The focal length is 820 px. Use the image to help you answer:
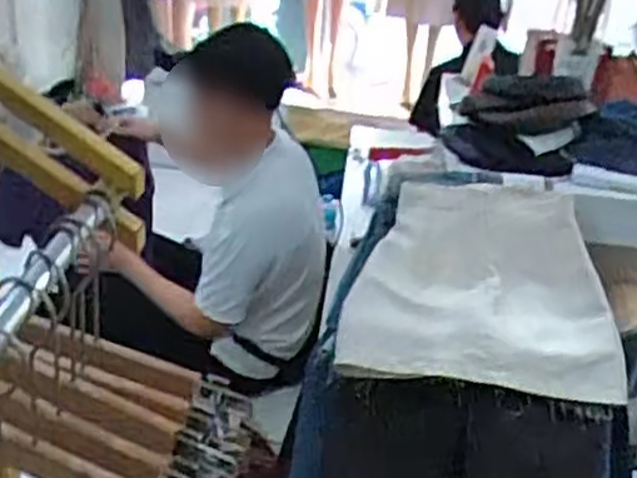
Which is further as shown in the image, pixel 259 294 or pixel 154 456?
pixel 259 294

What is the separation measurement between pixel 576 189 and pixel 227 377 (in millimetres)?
815

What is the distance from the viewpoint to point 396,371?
50.75 inches

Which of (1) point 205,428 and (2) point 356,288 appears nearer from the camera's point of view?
(1) point 205,428

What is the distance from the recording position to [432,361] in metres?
1.272

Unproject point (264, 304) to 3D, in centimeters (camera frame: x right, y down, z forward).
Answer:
(-11.0, 13.4, 167.6)

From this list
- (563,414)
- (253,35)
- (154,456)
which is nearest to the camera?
(154,456)

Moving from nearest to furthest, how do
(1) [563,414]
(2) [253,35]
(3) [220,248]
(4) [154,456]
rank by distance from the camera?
(4) [154,456] < (1) [563,414] < (3) [220,248] < (2) [253,35]

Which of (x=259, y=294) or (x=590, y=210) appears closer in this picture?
(x=590, y=210)

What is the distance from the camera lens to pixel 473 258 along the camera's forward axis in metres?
1.336

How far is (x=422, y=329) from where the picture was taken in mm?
1284

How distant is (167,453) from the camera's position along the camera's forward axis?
1.957 feet

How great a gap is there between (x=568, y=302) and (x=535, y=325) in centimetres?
7.5

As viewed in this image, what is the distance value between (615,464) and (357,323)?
0.509 metres

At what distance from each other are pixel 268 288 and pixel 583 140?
25.77 inches

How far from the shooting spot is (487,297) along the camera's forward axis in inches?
52.08

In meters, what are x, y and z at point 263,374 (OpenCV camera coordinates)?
(-0.121, 0.297, 1.798)

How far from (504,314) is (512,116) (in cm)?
35.7

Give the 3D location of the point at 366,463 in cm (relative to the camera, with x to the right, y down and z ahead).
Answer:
(7.8, 36.8, 135.1)

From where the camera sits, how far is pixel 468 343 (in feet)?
4.203

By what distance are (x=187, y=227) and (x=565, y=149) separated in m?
0.774

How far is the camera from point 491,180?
1388 millimetres

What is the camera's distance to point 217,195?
61.70 inches
